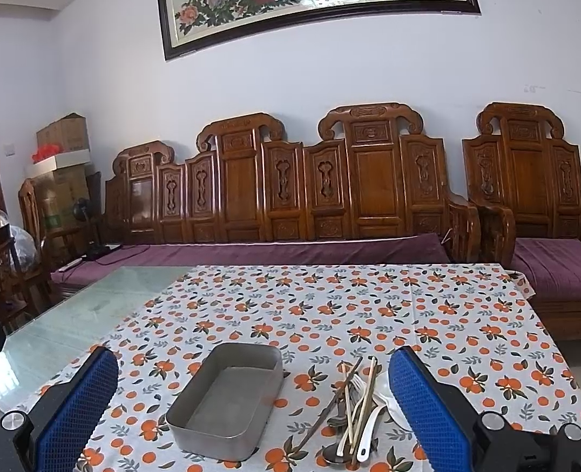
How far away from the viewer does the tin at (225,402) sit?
Depth: 47.2 cm.

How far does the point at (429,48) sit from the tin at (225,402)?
roughly 170.6 cm

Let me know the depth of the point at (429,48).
I'd estimate 137.5 cm.

